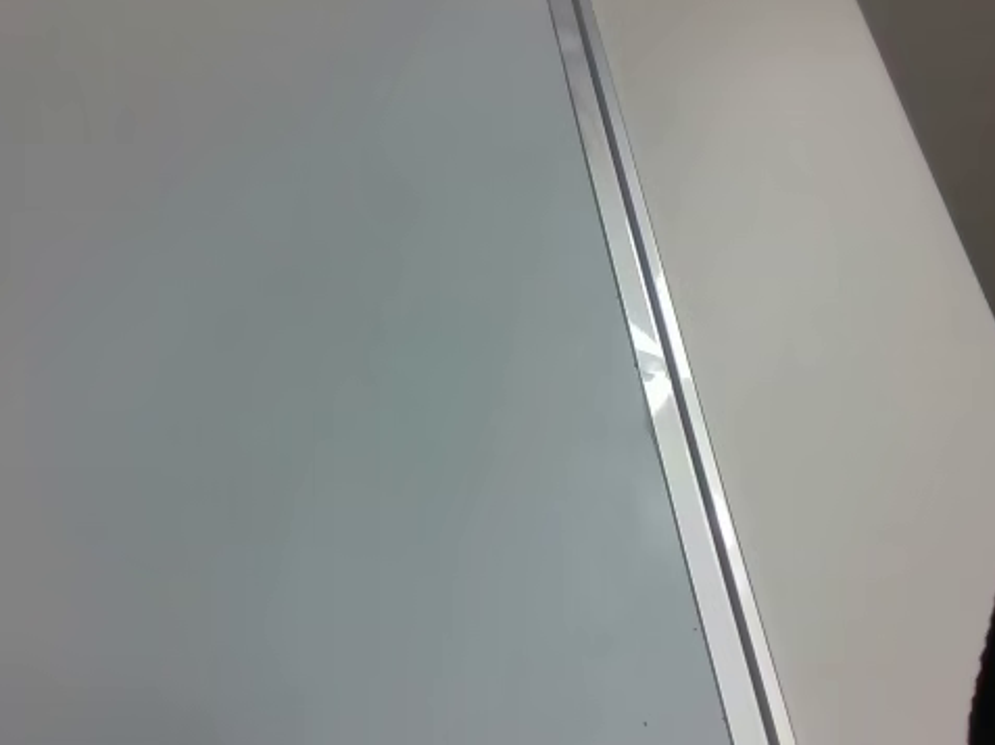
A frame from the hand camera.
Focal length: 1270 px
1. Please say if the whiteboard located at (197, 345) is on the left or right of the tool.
Left
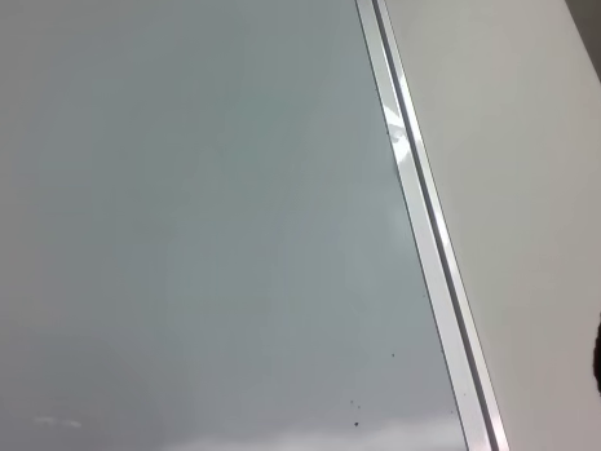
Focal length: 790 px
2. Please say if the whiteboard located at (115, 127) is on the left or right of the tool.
Left
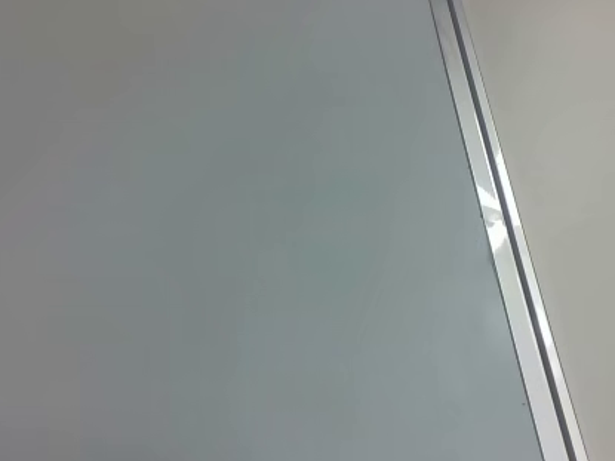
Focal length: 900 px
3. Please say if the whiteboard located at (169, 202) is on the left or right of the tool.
Left
